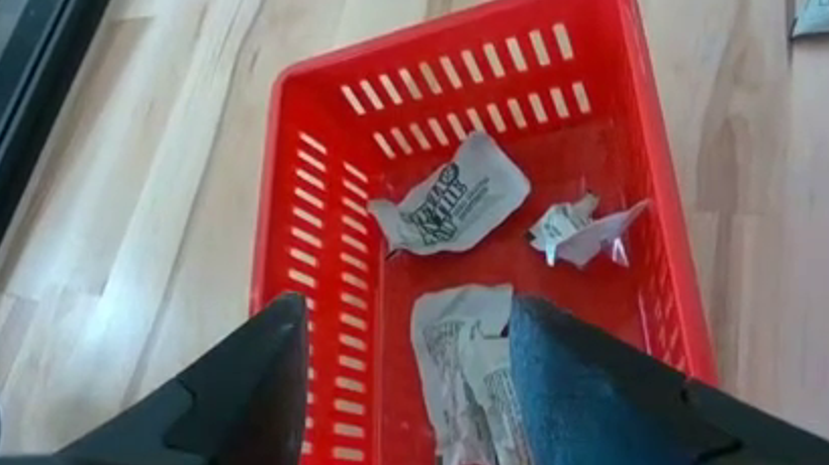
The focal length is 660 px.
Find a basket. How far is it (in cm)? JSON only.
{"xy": [336, 243], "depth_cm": 22.0}
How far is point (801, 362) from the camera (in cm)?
16.6
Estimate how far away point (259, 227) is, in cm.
19.6
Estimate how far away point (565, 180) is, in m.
0.212
